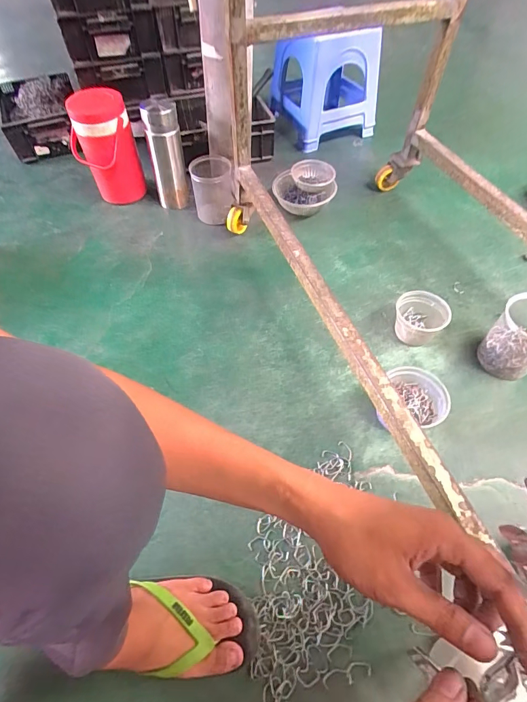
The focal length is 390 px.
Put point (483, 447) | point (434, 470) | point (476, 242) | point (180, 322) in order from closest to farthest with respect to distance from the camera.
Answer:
1. point (434, 470)
2. point (483, 447)
3. point (180, 322)
4. point (476, 242)

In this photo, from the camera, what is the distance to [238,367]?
78.8cm

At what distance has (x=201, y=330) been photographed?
32.67 inches

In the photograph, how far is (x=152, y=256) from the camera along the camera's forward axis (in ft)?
3.137

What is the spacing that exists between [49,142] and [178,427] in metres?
1.211

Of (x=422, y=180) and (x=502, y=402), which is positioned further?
(x=422, y=180)

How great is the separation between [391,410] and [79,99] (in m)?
0.930

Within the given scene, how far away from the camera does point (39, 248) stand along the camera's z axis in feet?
3.165

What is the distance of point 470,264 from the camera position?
0.936 meters

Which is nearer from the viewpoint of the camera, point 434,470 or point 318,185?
point 434,470

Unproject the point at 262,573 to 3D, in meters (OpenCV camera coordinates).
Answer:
(-0.001, 0.324, 0.565)

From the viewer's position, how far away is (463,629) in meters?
0.241

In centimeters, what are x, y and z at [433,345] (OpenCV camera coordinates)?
(35.1, -1.2, 80.0)

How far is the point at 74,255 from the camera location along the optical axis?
0.961 m

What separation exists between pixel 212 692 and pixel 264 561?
16.3cm

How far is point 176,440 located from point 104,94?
2.898 feet

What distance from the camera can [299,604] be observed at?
0.545 m

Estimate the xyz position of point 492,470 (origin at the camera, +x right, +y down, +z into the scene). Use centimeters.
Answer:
(38.0, 19.9, 64.4)

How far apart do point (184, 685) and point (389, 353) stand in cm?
63.1

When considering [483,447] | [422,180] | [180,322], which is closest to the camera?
[483,447]

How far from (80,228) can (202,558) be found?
0.861 meters

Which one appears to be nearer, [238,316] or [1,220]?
[238,316]

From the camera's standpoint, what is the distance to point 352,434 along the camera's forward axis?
69.1 cm
